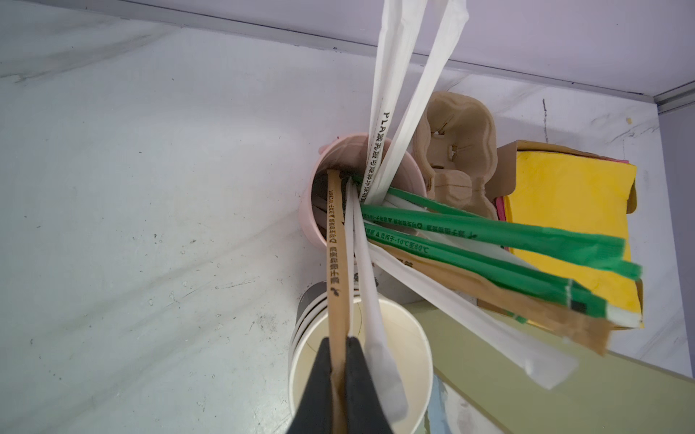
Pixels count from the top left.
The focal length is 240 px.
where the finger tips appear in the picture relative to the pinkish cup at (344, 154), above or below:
Below.
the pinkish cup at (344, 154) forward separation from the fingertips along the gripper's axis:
6 inches.
